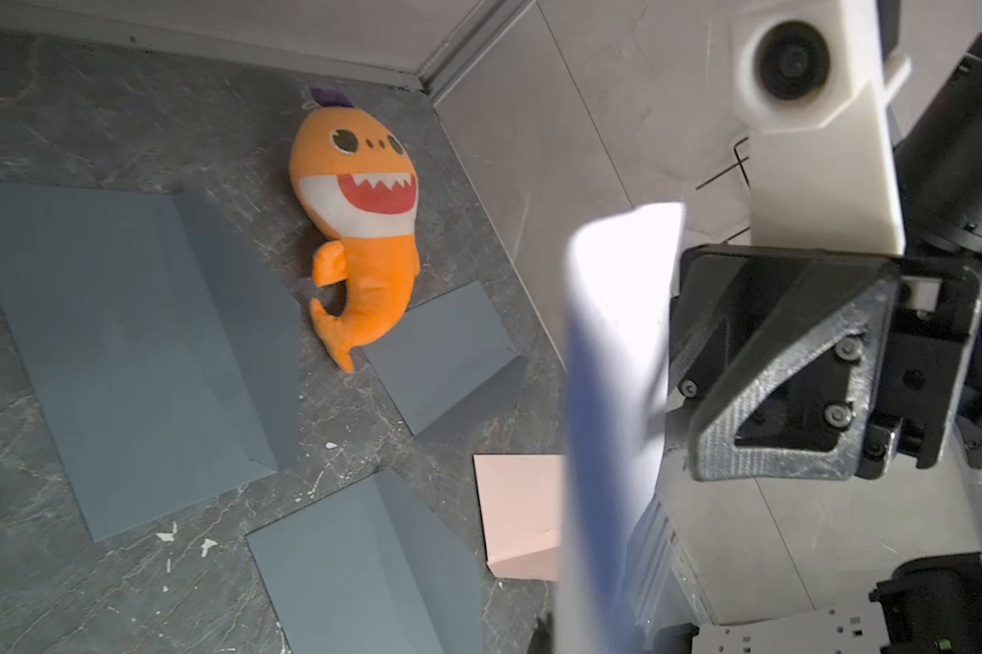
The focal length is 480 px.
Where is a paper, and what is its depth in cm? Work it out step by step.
Position in the image: (148, 309)
Edge pixels: (104, 190), (222, 492)
Apparent size = √((222 - 104)² + (492 - 190)²) = 324 px
Real size ≈ 21.9 cm
Depth = focal length · real size / apparent size = 480 · 21.9 / 324 = 32.4 cm
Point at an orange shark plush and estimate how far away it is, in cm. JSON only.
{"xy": [352, 170], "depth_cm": 42.3}
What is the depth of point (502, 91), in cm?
72.1
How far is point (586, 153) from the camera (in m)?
0.70
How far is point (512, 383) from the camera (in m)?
0.64
